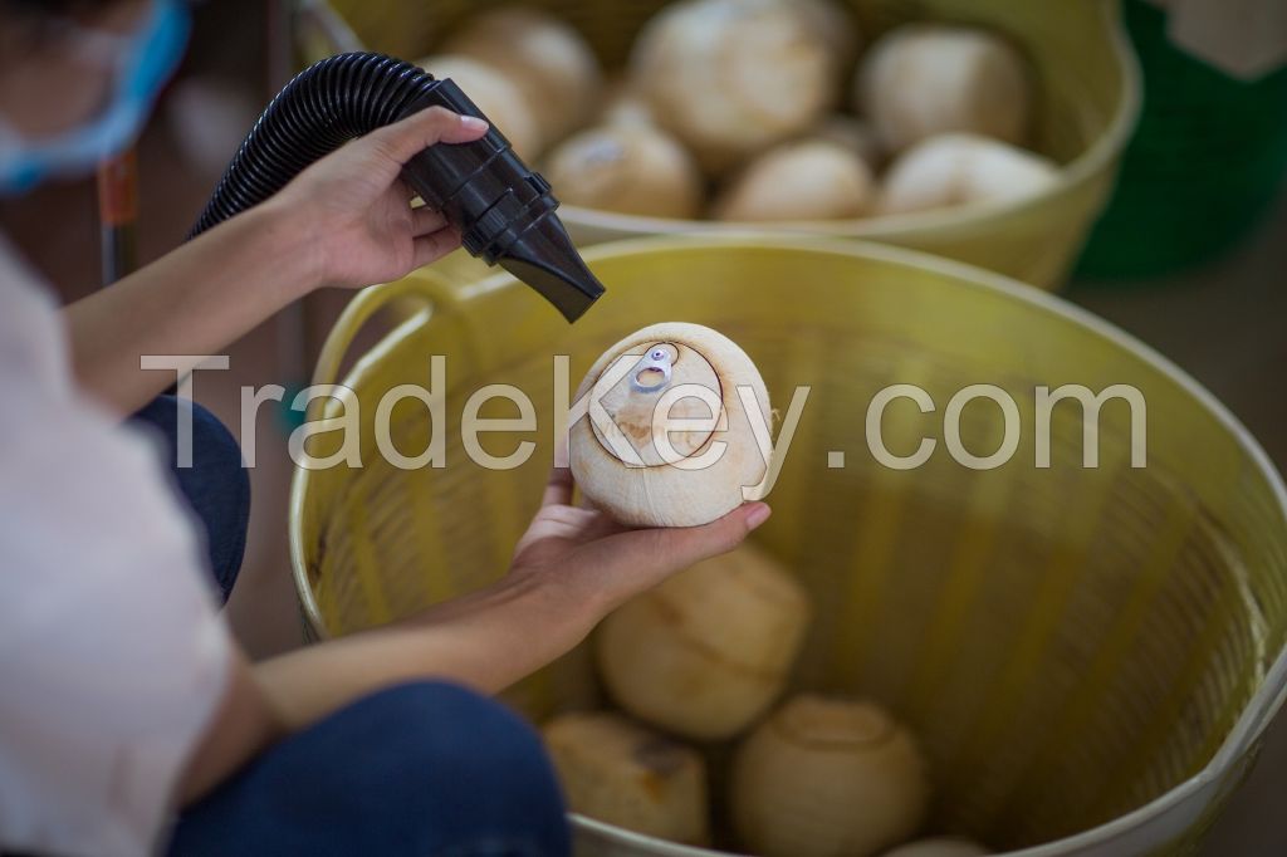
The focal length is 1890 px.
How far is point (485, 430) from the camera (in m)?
1.146
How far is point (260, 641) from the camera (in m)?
1.302
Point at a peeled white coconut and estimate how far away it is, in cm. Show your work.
Position in the image: (706, 645)
Edge pixels: (617, 699), (802, 588)
Span in the image = √((802 - 617)² + (699 - 588)²) = 216 px
Real span ≈ 13.2 cm
Depth = focal length × real span / span in the image = 1890 × 13.2 / 216 = 115.5 cm
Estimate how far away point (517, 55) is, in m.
1.444
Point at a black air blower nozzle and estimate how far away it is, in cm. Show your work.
Position in the image: (435, 172)
Edge pixels: (269, 107), (601, 284)
Span in the image = √((601 - 269)² + (284 - 107)²) = 376 px
Real span ≈ 19.1 cm
Depth = focal length × real span / span in the image = 1890 × 19.1 / 376 = 96.0 cm
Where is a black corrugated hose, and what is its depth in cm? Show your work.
Position in the image: (314, 125)
Edge pixels: (189, 235), (410, 63)
Span in the image = √((410 - 189)² + (235 - 63)²) = 280 px
Real span ≈ 14.6 cm
Depth = focal length × real span / span in the image = 1890 × 14.6 / 280 = 98.5 cm
